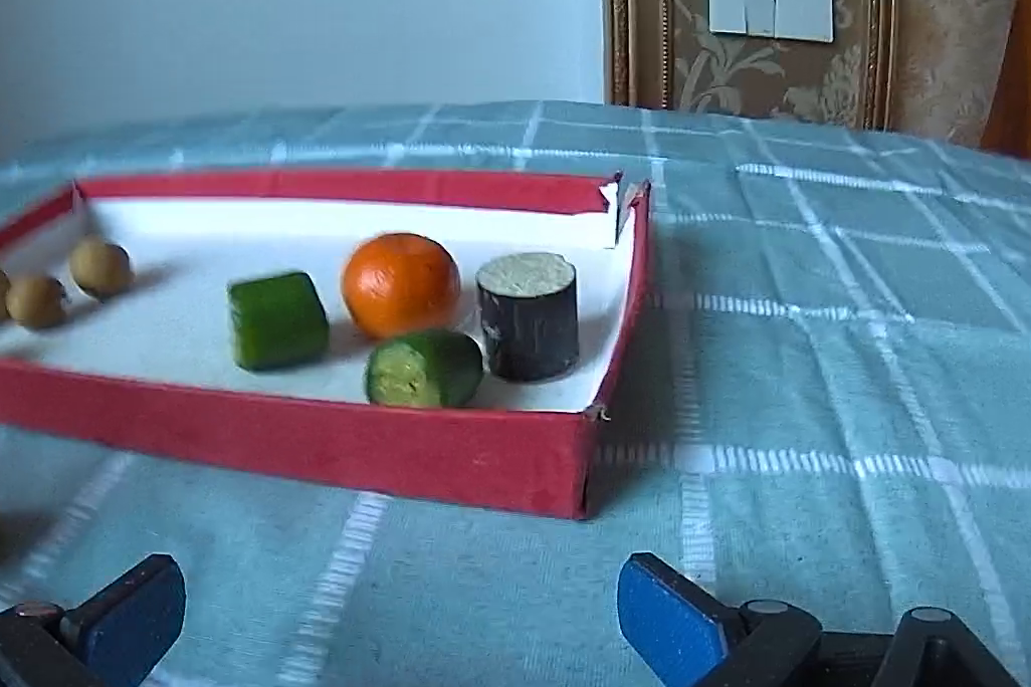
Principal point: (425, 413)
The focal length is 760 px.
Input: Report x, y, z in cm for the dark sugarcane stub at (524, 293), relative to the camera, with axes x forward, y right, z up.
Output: (23.7, 3.9, 2.9)
